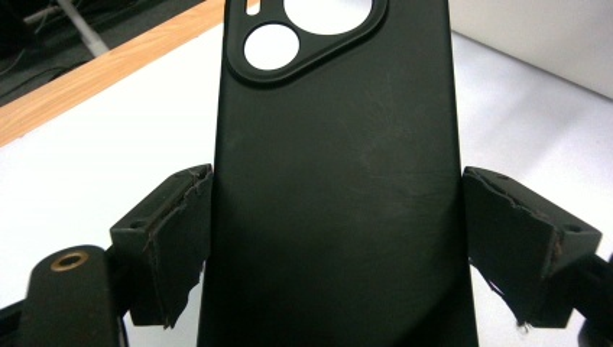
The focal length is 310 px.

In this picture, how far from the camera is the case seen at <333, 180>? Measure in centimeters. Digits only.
8.1

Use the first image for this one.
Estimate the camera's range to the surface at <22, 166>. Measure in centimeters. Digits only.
27.0

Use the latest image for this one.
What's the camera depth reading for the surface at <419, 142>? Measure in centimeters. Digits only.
8.3

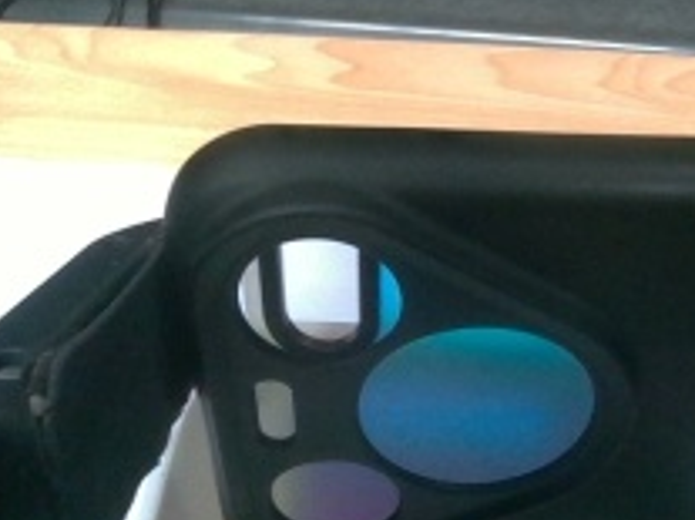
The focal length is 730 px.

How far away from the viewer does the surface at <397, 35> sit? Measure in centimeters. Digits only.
122.3

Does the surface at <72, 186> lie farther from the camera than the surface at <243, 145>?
yes

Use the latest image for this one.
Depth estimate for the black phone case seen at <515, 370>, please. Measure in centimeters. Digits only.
8.5

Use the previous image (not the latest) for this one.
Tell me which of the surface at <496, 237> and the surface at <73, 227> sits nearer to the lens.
surface at <496, 237>

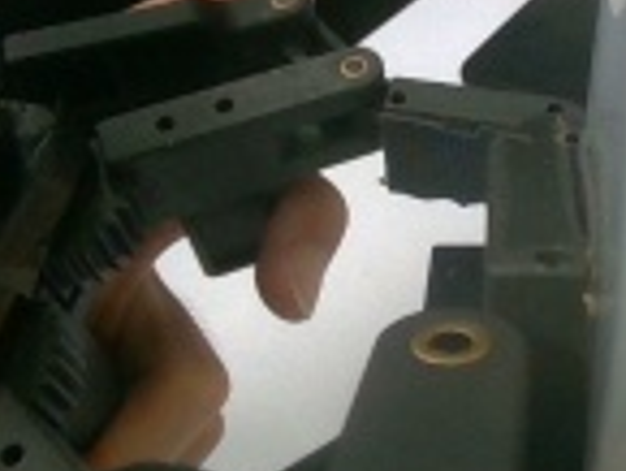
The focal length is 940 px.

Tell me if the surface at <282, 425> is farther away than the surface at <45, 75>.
yes

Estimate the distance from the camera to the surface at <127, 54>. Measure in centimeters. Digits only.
16.8

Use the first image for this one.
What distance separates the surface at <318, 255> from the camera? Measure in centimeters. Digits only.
7.8

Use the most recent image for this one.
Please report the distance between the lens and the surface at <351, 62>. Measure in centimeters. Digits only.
16.1

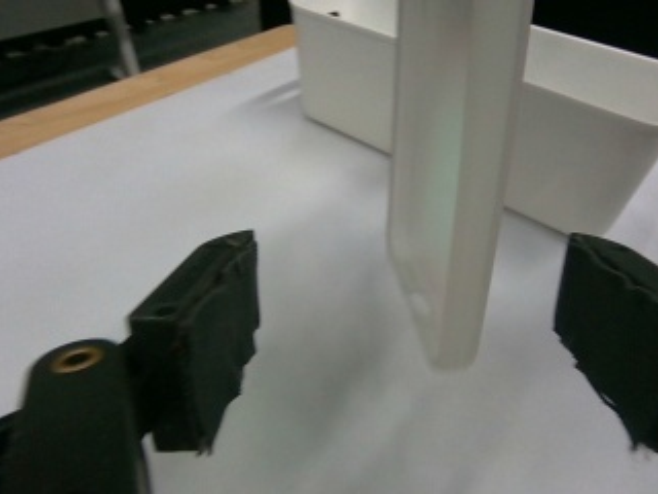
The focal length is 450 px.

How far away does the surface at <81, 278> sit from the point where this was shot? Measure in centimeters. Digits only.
26.2

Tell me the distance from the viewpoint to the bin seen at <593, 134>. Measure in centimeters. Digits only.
23.7

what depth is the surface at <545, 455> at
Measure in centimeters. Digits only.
19.3

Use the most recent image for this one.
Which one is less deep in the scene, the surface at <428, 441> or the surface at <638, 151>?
surface at <428, 441>

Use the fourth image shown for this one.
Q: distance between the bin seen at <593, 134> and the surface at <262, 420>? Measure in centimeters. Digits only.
23.0

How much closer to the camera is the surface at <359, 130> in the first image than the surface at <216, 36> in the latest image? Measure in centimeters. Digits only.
202.0

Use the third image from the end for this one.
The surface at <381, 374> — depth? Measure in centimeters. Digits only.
8.7

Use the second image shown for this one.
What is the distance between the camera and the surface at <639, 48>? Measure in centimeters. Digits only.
116.0

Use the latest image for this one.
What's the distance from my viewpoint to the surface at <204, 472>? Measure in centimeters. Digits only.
18.9

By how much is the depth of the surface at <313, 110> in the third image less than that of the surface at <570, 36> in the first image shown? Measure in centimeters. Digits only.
9.1

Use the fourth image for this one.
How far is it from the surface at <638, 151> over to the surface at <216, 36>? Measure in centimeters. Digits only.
219.9

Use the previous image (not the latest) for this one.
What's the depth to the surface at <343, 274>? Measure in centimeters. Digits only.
40.1

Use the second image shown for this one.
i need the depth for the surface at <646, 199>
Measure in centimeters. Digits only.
7.3

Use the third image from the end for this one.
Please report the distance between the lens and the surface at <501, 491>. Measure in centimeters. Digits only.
9.5

